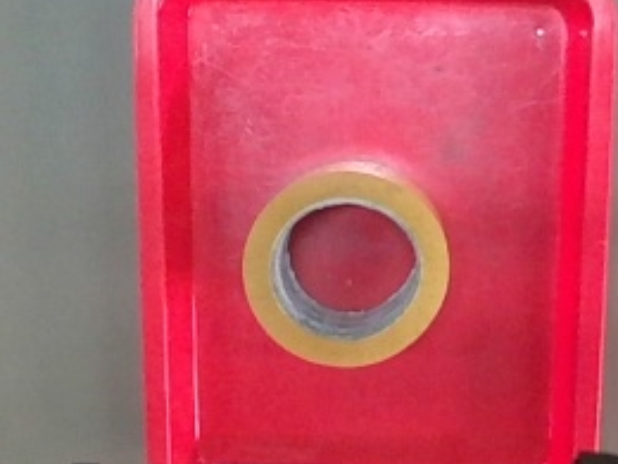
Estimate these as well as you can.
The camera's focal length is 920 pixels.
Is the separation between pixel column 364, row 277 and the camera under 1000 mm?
Yep
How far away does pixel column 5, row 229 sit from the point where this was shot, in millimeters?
576 mm
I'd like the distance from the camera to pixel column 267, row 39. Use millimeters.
531 mm
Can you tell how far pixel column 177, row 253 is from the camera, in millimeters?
547 mm
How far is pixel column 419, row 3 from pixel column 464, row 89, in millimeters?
55 mm
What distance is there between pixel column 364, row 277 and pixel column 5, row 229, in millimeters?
217 mm
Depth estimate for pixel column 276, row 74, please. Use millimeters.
535 mm
